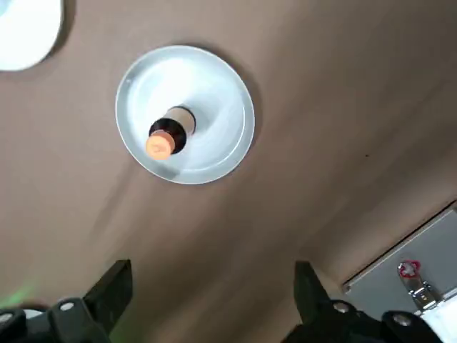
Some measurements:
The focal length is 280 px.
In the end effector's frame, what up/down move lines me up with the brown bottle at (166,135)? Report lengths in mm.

up 75

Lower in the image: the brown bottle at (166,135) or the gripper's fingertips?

the gripper's fingertips

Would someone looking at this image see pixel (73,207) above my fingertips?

yes

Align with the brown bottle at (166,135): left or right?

left

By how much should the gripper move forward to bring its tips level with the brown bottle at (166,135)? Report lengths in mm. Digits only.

149

